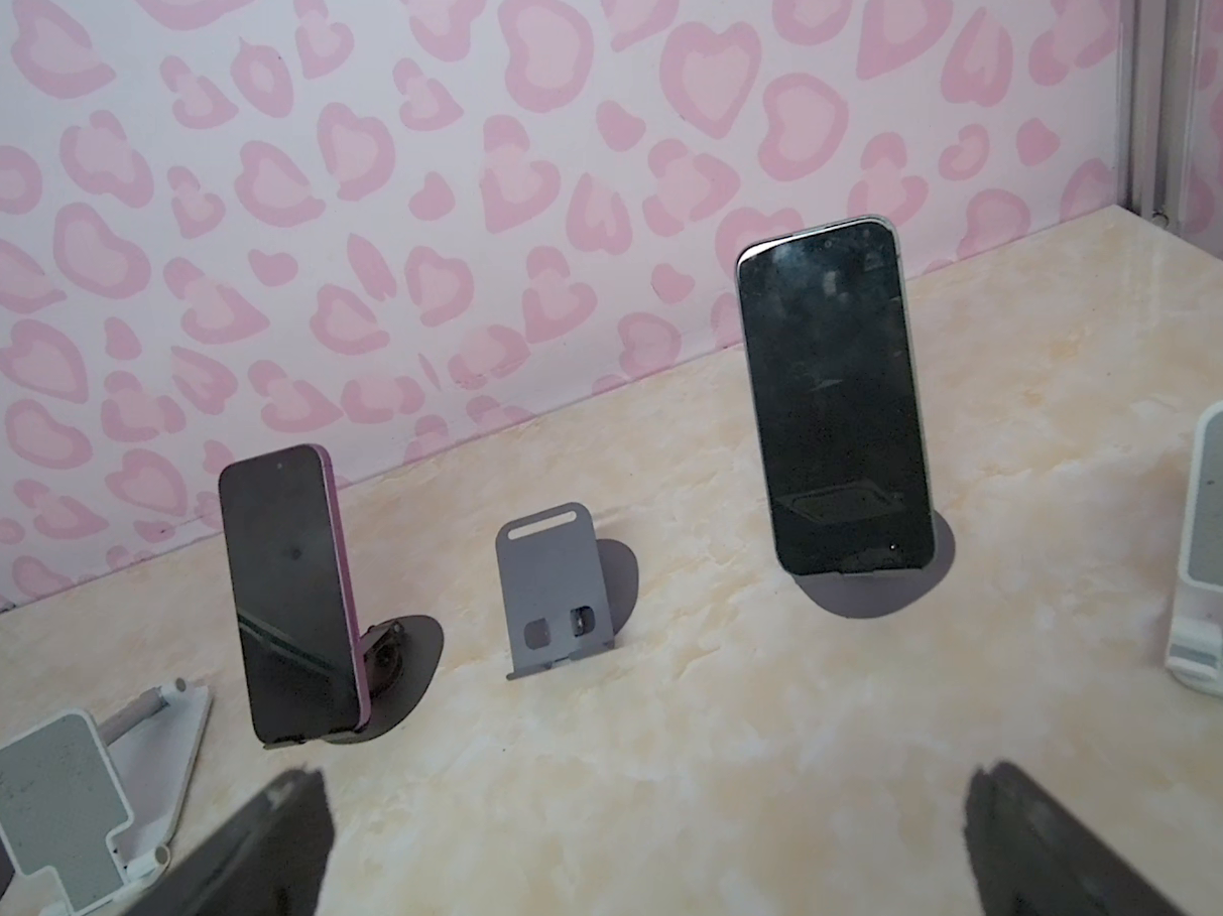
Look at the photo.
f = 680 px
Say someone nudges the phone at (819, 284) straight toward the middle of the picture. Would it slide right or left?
Left.
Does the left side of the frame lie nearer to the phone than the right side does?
No.
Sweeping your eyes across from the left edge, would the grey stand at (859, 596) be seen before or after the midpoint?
After.
